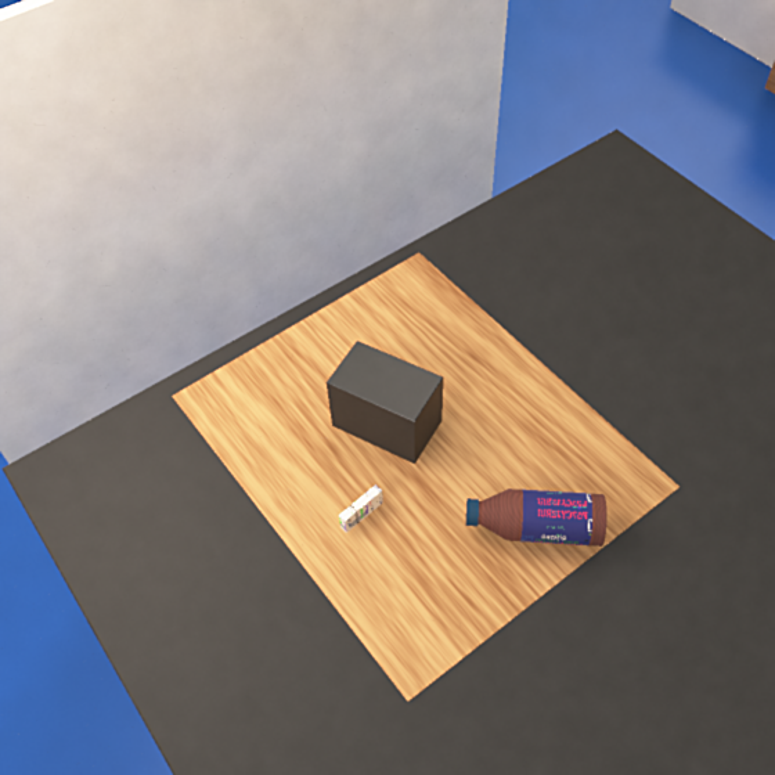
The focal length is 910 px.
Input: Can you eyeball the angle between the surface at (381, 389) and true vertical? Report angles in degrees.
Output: 90
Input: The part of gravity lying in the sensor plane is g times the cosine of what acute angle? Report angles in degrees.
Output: 54
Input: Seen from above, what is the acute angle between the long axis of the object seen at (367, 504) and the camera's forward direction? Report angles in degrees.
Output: 49
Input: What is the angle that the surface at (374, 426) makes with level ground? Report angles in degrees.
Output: 90
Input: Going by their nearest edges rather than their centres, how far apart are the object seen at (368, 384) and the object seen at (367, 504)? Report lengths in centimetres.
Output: 5.9
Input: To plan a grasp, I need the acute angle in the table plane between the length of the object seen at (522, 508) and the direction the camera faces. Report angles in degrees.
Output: 83
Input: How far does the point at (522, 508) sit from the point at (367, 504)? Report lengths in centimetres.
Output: 17.2
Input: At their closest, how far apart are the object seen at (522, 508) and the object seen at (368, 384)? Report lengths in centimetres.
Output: 8.5
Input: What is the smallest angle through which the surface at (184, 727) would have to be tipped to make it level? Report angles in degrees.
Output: 0
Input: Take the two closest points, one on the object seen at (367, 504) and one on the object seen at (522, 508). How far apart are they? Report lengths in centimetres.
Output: 9.5
